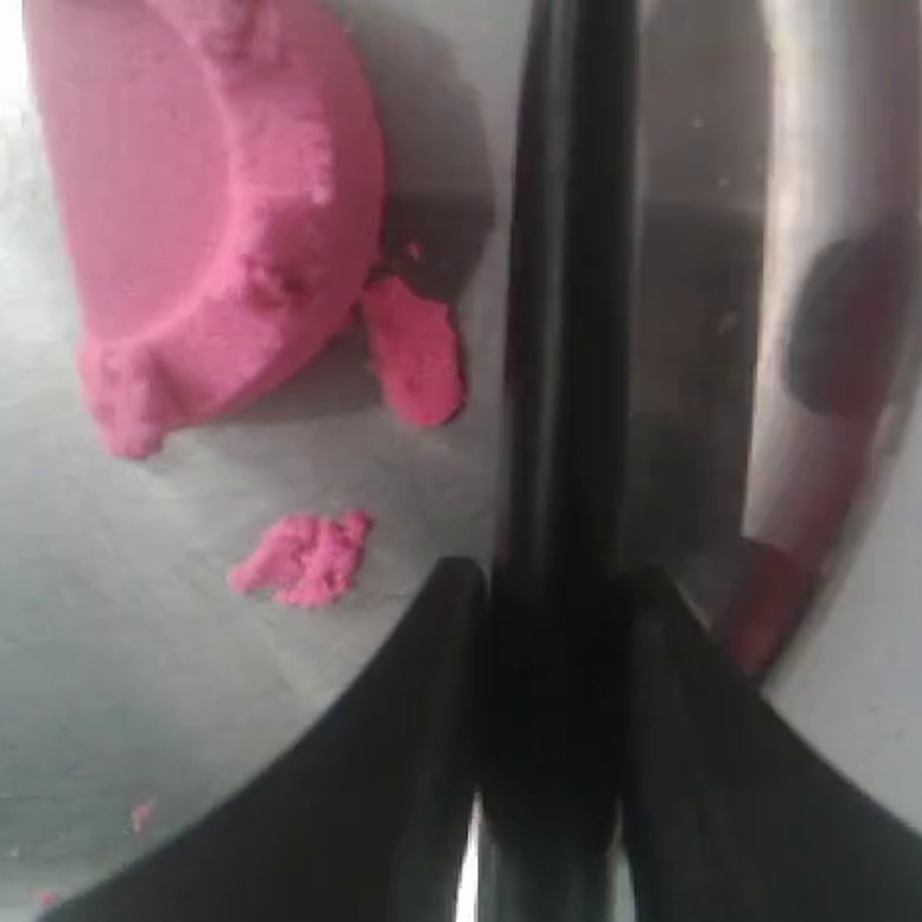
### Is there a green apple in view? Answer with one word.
No

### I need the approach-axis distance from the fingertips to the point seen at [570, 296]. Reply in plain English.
That'd be 0.6 centimetres.

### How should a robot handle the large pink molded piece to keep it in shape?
Hold it gently with light, even pressure, because it looks crumbly.

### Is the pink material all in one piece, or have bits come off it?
Some bits have come off and lie separately on the surface.

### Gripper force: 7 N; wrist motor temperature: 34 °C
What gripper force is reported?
7 N

